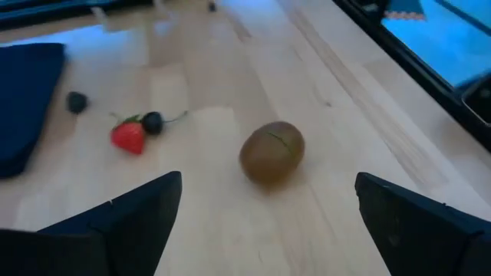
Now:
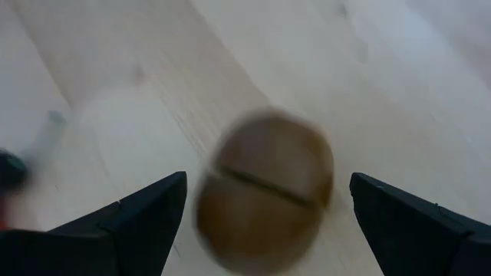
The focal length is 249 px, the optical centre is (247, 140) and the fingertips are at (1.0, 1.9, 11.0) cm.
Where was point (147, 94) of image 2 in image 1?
[228, 114]
